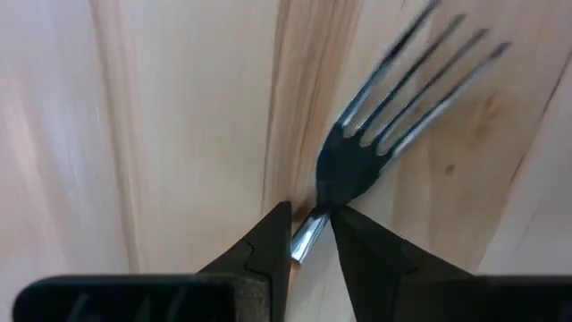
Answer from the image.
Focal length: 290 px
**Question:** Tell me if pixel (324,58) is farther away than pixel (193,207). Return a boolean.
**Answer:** False

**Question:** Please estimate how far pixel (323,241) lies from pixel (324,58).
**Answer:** 65 mm

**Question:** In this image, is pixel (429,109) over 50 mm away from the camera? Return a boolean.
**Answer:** True

